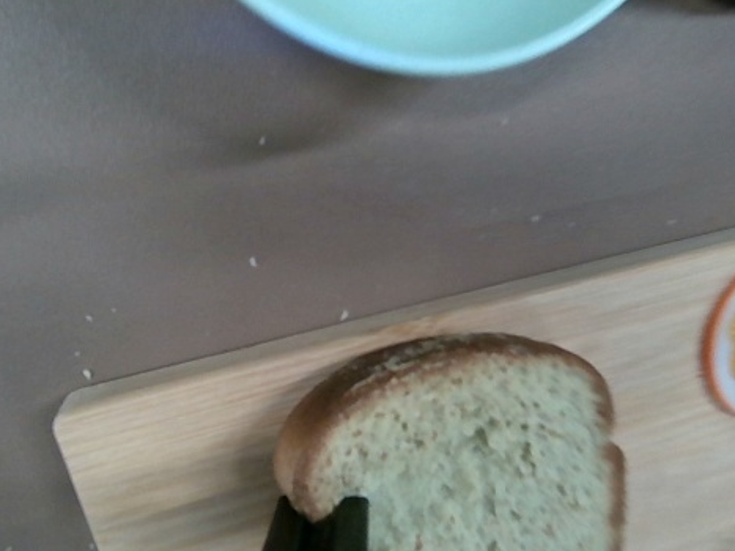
**Question:** the camera and the spot at [271, 76] less than 7 cm apart?
**Answer:** no

**Question:** What's the depth to the cutting board near [252, 436]? Roughly is fine.
**Answer:** 17 cm

**Question:** Can you estimate how far the spot at [528, 117] is from the cutting board near [252, 436]? Roughly is fine.
**Answer:** 12 cm

**Question:** Measure the straight-line distance from the spot at [271, 76] to the spot at [614, 356]. Roughly is fine.
**Answer:** 13 cm

**Question:** Which one is farther, camera-wise: the spot at [614, 356] or the spot at [477, 523]?
**Answer:** the spot at [614, 356]

**Question:** How far are the spot at [477, 523] and the spot at [583, 410] from each other? Roughly is fine.
**Answer:** 4 cm

**Question:** What's the camera depth reading for the spot at [181, 181]? Roughly is fine.
**Answer:** 16 cm

**Question:** What's the length of the vector from the spot at [696, 510] to the spot at [181, 181]? Roughly is fine.
**Answer:** 21 cm

